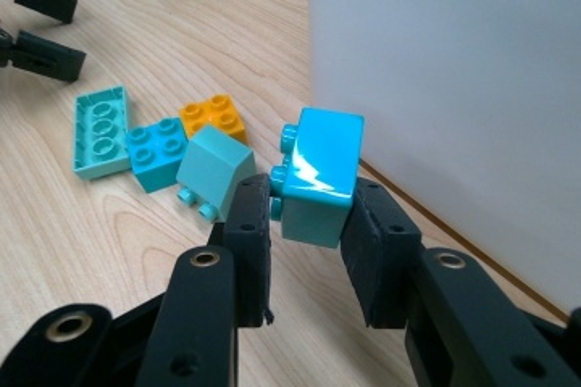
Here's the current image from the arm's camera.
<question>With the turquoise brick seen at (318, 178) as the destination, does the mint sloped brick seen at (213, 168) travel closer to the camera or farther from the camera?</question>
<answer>closer</answer>
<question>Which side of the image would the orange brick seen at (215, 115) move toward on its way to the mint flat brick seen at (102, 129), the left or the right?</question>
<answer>left</answer>
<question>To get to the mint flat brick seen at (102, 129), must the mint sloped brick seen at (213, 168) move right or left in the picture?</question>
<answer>left</answer>
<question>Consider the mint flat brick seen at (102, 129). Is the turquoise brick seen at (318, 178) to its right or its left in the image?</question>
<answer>right</answer>
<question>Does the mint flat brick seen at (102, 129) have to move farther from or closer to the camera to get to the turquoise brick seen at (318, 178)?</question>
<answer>closer</answer>
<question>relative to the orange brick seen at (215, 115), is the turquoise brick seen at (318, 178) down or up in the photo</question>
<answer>down</answer>
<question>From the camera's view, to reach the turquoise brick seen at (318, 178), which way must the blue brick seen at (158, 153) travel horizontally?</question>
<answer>right</answer>
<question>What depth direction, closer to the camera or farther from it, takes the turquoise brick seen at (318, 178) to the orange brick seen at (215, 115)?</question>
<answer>farther</answer>
